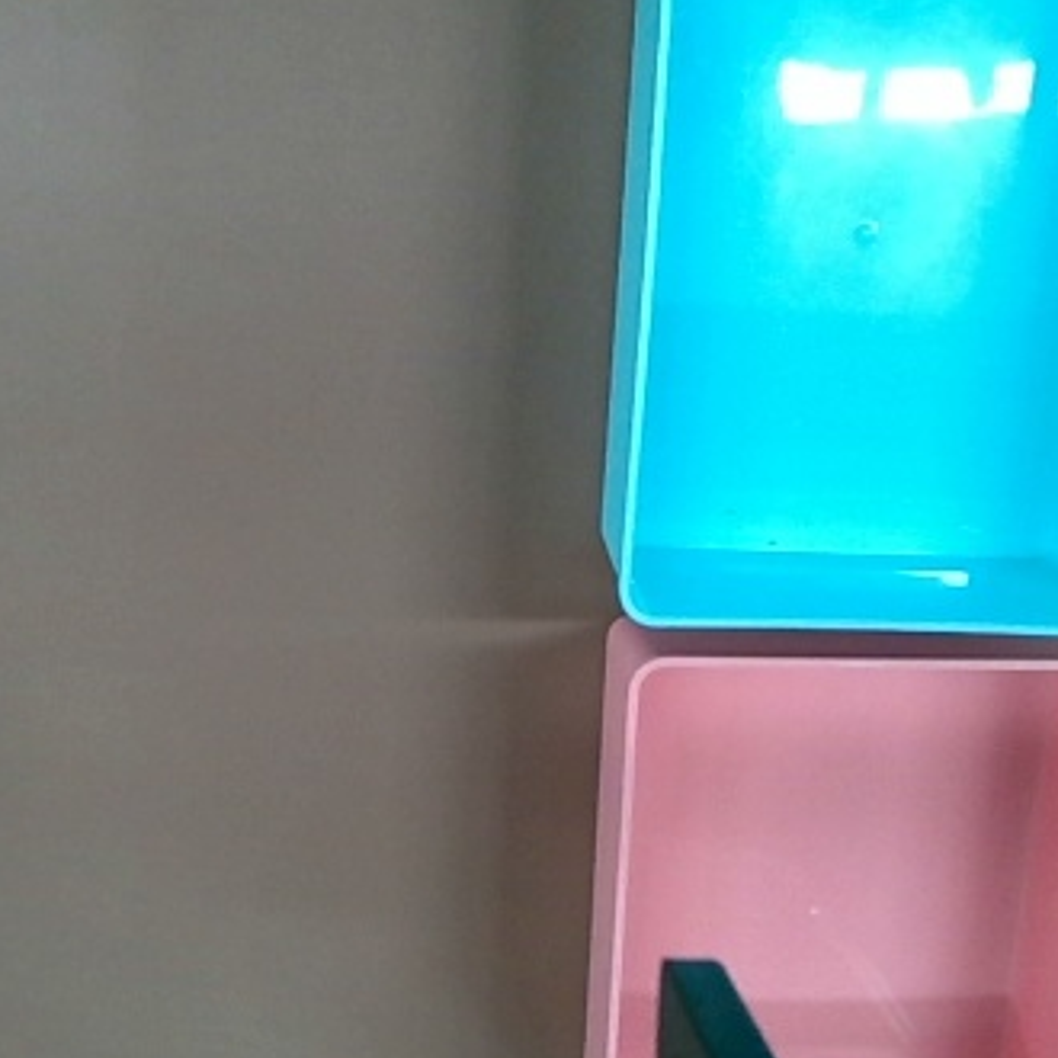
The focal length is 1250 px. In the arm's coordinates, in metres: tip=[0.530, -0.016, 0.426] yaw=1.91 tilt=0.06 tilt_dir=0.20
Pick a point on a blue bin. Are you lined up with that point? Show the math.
Blue bin: at (636, 242)
Going straight down, the gripper lands at: (361, 499)
Error right in the image ≈ 0.114 m
Error up in the image ≈ 0.113 m
Image right, in the arm's axes = (cos(yaw), sin(yaw)) = (cos(1.91), sin(1.91)) = (-0.333, 0.943)
Image up, in the arm's axes = (-sin(yaw), cos(yaw)) = (-0.943, -0.333)
Move = error right × image right + error up × image up = 0.114 × (-0.333, 0.943) + 0.113 × (-0.943, -0.333) = (-0.145, 0.070) m
Target = tip + move = (0.530, -0.016) + (-0.145, 0.070) = (0.385, 0.054) m
Length of the move = √((-0.145)² + 0.070²) = 0.161 m
Lined up (within 0.02 m)? 0.161 ≥ 0.02, so no
